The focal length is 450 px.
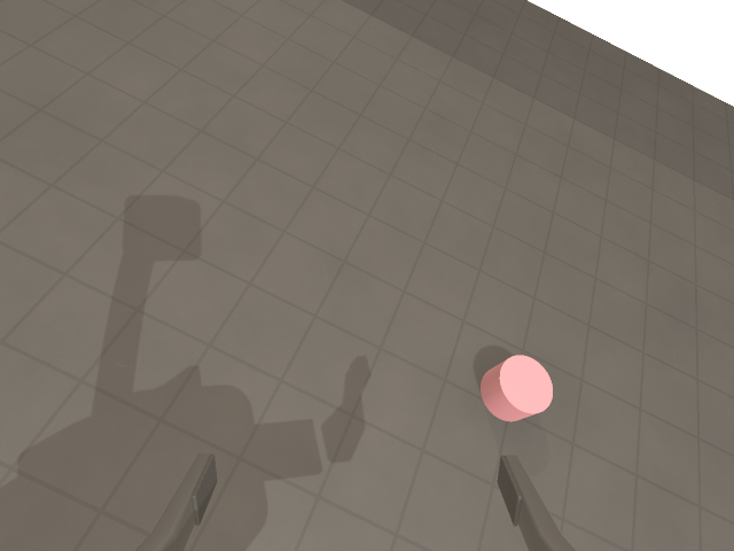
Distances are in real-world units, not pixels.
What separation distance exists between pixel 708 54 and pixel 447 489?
59.6 cm

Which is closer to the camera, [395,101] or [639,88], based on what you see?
[395,101]

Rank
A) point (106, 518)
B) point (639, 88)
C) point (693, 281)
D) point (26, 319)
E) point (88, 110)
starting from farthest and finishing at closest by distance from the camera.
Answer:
point (639, 88), point (693, 281), point (88, 110), point (26, 319), point (106, 518)

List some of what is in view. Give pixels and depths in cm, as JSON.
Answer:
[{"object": "cylinder", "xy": [516, 388], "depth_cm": 24.2}]

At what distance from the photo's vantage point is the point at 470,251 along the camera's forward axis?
30.8cm

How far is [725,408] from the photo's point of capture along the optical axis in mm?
300

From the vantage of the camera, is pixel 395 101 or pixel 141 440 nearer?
pixel 141 440

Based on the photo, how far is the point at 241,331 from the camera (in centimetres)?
24.2

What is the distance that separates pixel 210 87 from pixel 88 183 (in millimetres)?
110

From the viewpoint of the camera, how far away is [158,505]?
0.197 meters

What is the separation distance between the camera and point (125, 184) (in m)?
0.266

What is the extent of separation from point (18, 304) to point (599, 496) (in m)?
0.320

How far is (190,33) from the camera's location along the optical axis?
339mm

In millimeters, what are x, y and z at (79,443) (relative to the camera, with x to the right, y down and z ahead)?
(-128, 75, 200)

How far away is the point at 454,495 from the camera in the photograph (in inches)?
9.06

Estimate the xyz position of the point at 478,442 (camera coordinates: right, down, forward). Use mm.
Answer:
(61, 91, 246)

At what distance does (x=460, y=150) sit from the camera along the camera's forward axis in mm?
353

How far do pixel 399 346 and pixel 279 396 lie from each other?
7.4 centimetres
